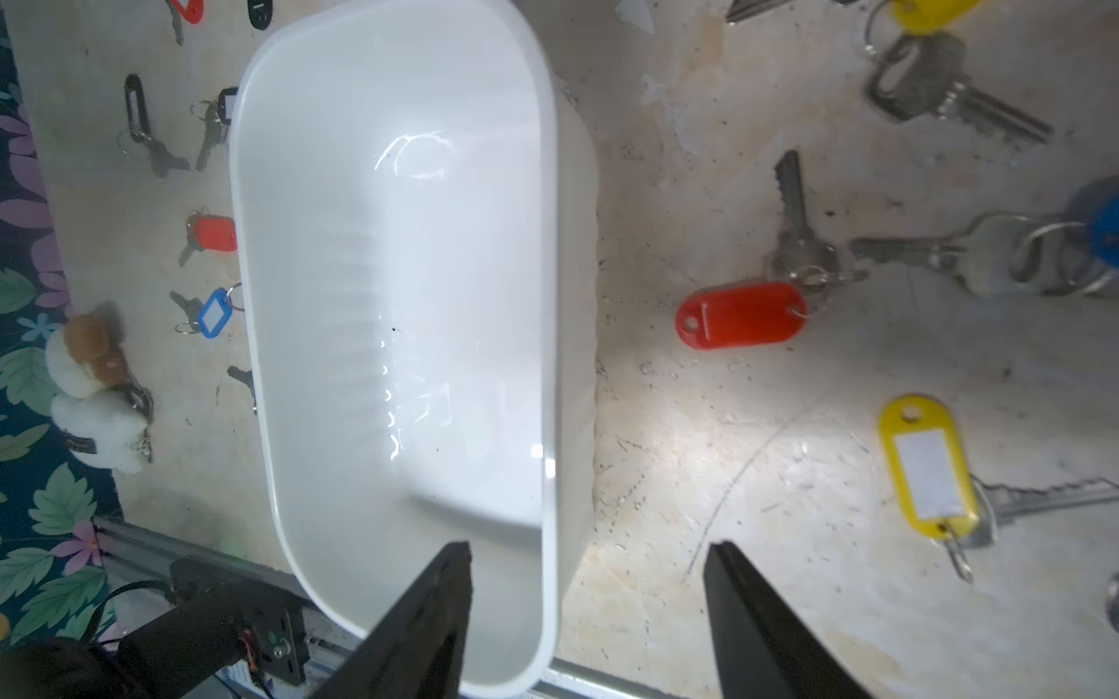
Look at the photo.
Is the red-tagged key near (748, 314) more than 5 cm in width? Yes or no? Answer: No.
